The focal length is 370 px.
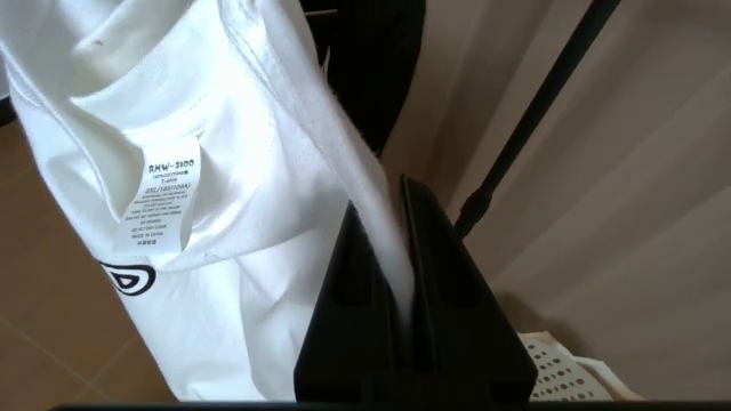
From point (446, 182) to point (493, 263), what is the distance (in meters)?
0.29

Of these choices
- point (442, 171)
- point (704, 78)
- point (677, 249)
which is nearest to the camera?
point (704, 78)

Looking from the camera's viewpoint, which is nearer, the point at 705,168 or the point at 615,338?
the point at 705,168

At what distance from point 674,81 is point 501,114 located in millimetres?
285

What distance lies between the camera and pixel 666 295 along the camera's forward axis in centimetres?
83.2

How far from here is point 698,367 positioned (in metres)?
0.95

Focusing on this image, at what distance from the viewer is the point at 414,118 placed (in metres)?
0.91

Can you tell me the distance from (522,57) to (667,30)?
0.687ft

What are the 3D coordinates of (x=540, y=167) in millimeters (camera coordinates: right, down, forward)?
(382, -85, 801)

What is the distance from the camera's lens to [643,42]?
554 millimetres

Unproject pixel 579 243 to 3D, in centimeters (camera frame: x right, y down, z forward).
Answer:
(50.3, 8.8, 86.1)

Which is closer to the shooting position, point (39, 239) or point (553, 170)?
point (553, 170)

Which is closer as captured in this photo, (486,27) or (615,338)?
(486,27)

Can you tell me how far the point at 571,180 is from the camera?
0.77 m

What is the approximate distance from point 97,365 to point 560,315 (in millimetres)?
1356

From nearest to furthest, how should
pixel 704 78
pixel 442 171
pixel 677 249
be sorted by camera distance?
1. pixel 704 78
2. pixel 677 249
3. pixel 442 171

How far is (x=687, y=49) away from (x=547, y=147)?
27.3 cm

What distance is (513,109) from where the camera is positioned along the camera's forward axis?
75.3 centimetres

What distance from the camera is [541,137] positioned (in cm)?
75.3

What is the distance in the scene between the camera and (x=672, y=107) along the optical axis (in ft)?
1.89

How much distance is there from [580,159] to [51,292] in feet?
5.03

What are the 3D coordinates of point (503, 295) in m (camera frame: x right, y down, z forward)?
(0.431, 0.278, 1.151)

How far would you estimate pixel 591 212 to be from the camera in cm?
79.1
